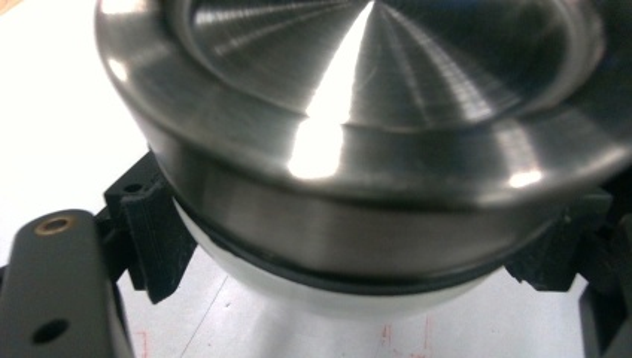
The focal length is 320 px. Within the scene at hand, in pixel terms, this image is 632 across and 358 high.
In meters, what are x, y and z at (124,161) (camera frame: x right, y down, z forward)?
(-0.131, -0.012, 0.220)

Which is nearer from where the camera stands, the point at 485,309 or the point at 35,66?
the point at 485,309

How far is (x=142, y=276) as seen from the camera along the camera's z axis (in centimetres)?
8.1

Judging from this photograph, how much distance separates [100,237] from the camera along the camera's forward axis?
68 mm

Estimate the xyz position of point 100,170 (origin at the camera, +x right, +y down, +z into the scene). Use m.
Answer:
(-0.145, -0.006, 0.216)

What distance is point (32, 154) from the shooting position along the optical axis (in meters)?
0.220

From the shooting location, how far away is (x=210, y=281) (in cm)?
18.4

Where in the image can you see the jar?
(351, 149)

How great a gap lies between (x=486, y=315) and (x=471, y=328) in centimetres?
1.3

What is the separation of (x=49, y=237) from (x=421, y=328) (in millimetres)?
174

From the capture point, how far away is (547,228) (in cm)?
7.3

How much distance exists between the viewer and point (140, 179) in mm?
80

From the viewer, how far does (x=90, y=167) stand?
217 mm

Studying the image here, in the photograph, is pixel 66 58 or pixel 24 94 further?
pixel 66 58

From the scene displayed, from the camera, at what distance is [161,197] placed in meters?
0.078

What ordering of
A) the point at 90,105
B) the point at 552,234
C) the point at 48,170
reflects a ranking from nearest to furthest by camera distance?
the point at 552,234
the point at 48,170
the point at 90,105

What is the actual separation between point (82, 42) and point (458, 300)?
1.151ft

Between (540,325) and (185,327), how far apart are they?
19.7 centimetres
